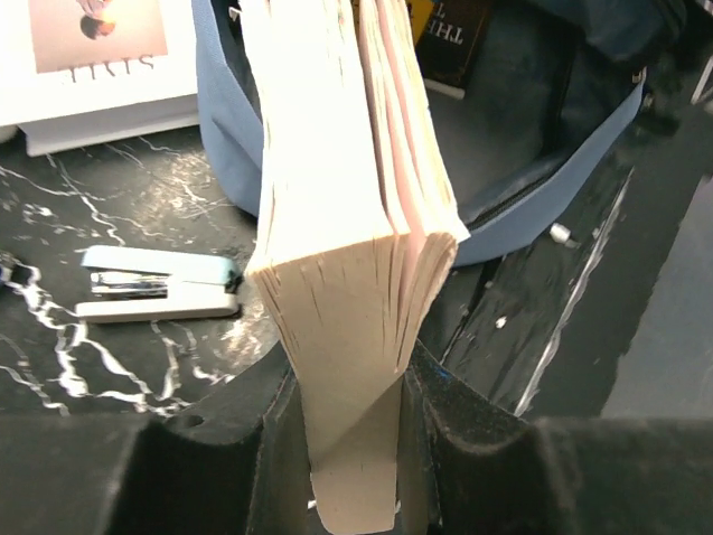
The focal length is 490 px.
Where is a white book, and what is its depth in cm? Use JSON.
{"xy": [88, 56], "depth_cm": 34.6}
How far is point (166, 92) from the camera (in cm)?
34.3
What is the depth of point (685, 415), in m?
0.357
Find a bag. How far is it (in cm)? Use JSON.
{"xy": [526, 134], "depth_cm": 38.4}
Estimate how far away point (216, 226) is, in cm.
36.5
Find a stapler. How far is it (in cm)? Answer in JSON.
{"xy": [151, 285], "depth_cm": 32.6}
